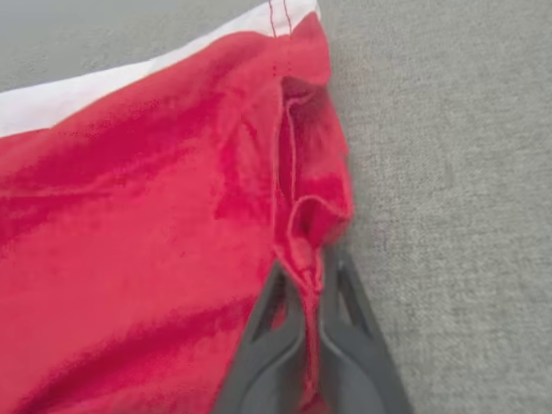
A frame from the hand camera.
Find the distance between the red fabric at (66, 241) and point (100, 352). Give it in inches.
~1.8 inches.

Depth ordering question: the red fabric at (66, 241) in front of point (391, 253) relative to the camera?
No.

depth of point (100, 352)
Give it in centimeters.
~11.0 centimeters.

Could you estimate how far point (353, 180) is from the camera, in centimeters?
~13.2 centimeters.

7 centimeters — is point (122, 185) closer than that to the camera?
No.

